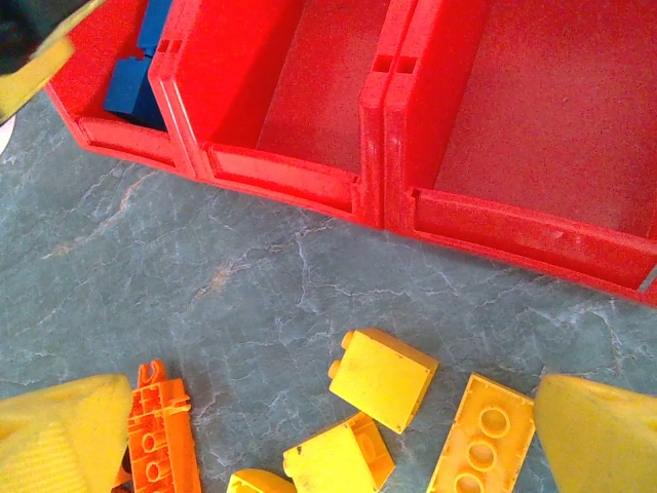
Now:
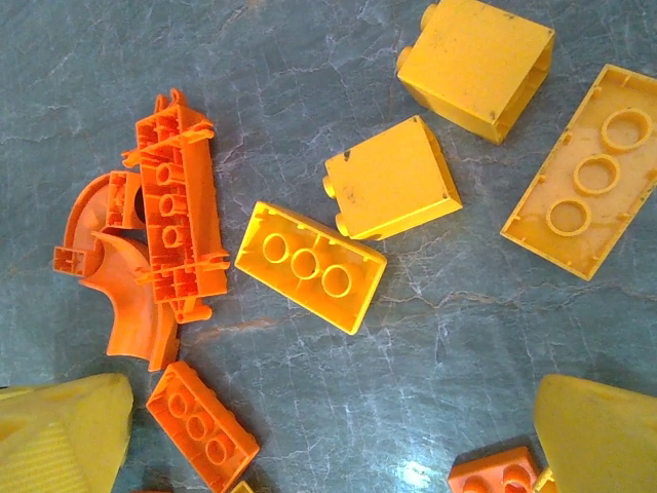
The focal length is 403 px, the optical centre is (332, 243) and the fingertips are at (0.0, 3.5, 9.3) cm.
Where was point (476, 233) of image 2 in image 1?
[408, 489]
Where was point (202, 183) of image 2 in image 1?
[183, 447]
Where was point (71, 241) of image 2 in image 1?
out of view
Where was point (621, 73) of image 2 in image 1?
[482, 382]
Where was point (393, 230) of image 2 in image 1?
out of view
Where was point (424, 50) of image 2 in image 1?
[346, 373]
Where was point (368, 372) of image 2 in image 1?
out of view
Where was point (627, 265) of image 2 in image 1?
out of view
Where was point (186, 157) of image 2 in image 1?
[168, 427]
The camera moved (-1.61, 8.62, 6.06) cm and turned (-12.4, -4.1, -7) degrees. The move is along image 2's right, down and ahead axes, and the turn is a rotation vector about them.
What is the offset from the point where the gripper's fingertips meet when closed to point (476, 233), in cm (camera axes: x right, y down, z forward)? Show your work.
Match in image 1: (408, 489)
Lens distortion: small
With the camera's turn undone = (408, 489) rotated by (12.4, 4.1, 7) degrees = (406, 392)
Shift in y = 392 - 233 = 159 px
Pixels from centre = 392 - 243 = 149 px
Depth = (focal length · move down - pixels from centre · move ahead) / shift = (403 · 8.62 - 149 · 6.06) / 159 = (3473.86 - 902.94) / 159 = 2570.92 / 159 = 16.2 cm
Right of the camera = (x - centre x) · depth / focal length = (476 - 332) · 16.2 / 403 = 5.8 cm
Down from the camera = (y - centre y) · depth / focal length = (233 - 243) · 16.2 / 403 = -0.4 cm
From the fingertips = (right, down, depth) - fingertips = (5.8, -0.4, 16.2) - (0.0, 3.5, 9.3) = (5.8, -3.9, 6.9) cm
Is that point where the fingertips would close? no
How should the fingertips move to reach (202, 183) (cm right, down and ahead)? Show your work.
Match in image 1: (183, 447)
Lens distortion: small
With the camera's turn undone = (183, 447) rotated by (12.4, 4.1, 7) degrees = (208, 328)
Shift in y = 328 - 183 = 145 px
Pixels from centre = 328 - 243 = 85 px
Depth = (focal length · move down - pixels from centre · move ahead) / shift = (403 · 8.62 - 85 · 6.06) / 145 = (3473.86 - 515.1) / 145 = 2958.76 / 145 = 20.4 cm
Right of the camera = (x - centre x) · depth / focal length = (202 - 332) · 20.4 / 403 = -6.6 cm
Down from the camera = (y - centre y) · depth / focal length = (183 - 243) · 20.4 / 403 = -3.0 cm
From the fingertips = (right, down, depth) - fingertips = (-6.6, -3.0, 20.4) - (0.0, 3.5, 9.3) = (-6.6, -6.5, 11.1) cm
Is that point where the fingertips would close? no
